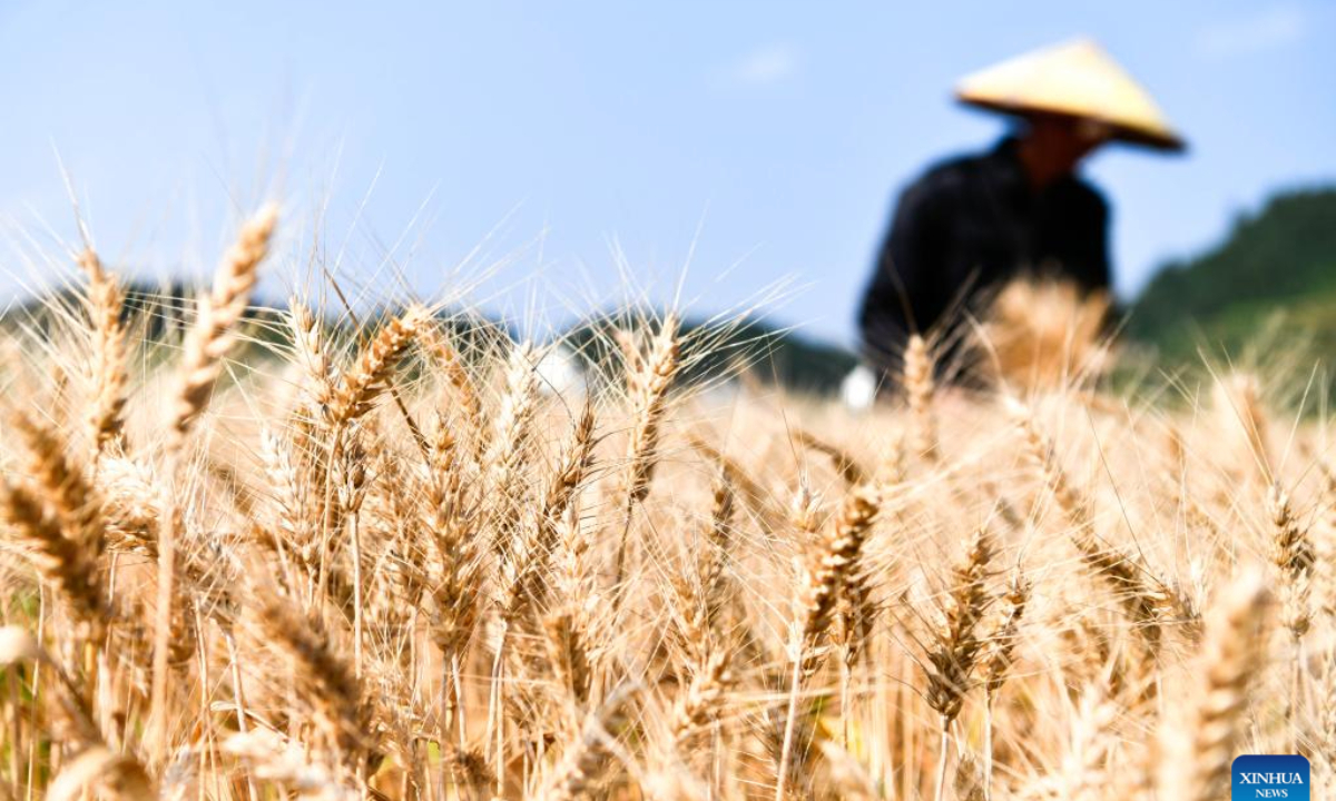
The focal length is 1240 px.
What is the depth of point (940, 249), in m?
2.123
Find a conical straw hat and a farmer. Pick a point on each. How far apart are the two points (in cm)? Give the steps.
Conical straw hat: at (1073, 92), depth ≈ 228.3 cm
Farmer: at (1009, 198), depth ≈ 217.9 cm
Gap in the image plane ≈ 25.6 cm
Depth gap = 228.3 - 217.9 = 10.4 cm
Total distance = sqrt(gap in the image plane^2 + depth gap^2) = sqrt(25.6^2 + 10.4^2) = 27.6 cm
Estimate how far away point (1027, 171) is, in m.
2.249
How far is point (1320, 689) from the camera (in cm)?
93.7
